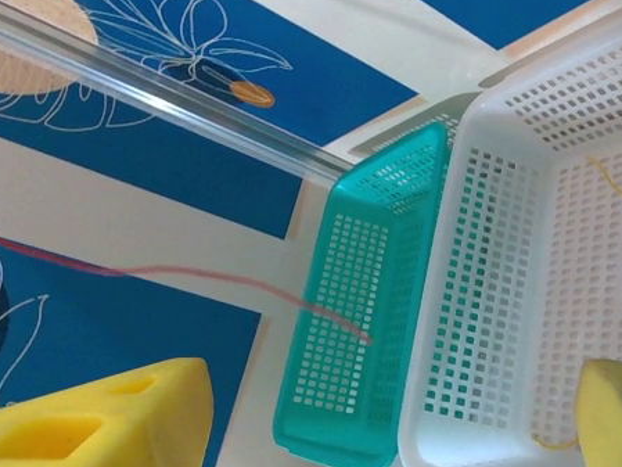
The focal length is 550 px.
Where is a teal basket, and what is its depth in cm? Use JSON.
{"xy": [338, 412], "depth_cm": 67.2}
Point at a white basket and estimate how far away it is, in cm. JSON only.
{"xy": [535, 280], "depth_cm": 51.3}
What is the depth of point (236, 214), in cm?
76.1
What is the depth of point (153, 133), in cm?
72.0
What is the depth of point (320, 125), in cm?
73.8
